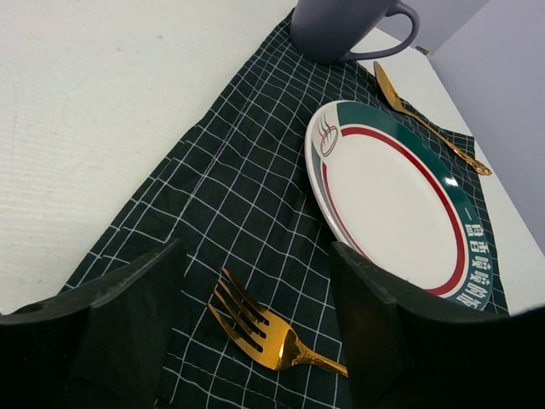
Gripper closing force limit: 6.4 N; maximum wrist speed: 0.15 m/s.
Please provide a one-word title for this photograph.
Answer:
Tableware
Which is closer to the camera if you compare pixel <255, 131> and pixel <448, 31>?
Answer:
pixel <255, 131>
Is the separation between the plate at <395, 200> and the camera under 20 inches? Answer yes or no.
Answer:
Yes
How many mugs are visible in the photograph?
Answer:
One mug
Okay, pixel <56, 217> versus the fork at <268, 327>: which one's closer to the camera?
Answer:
pixel <56, 217>
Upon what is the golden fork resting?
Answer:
A dark checked cloth
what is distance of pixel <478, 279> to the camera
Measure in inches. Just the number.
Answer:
10.6
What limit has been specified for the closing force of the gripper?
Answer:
6.4 N
